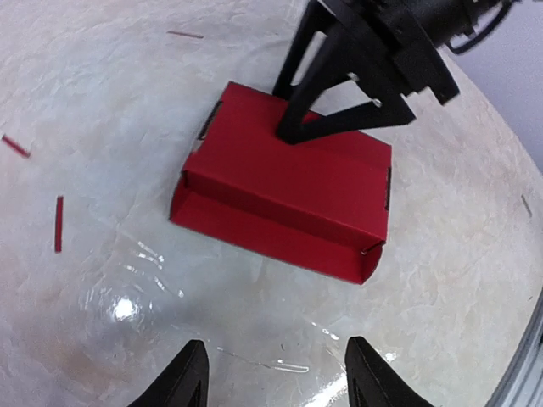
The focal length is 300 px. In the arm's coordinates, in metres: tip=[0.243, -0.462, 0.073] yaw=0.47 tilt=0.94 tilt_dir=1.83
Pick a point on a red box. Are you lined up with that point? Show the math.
Red box: at (306, 203)
Going straight down, the gripper lands at: (242, 348)
Offset right in the picture ~ 0.030 m
Offset up in the picture ~ 0.078 m
Picture right, in the arm's axes = (cos(yaw), sin(yaw)) = (cos(0.47), sin(0.47)) = (0.892, 0.453)
Picture up, in the arm's axes = (-sin(yaw), cos(yaw)) = (-0.453, 0.892)
Move = offset right * picture right + offset up * picture up = 0.030 * (0.892, 0.453) + 0.078 * (-0.453, 0.892) = (-0.009, 0.083) m
Target = tip + move = (0.243, -0.462) + (-0.009, 0.083) = (0.234, -0.379) m
Length of the move = sqrt((-0.009)**2 + 0.083**2) = 0.083 m
Lined up (within 0.02 m)? 0.083 >= 0.02, so no
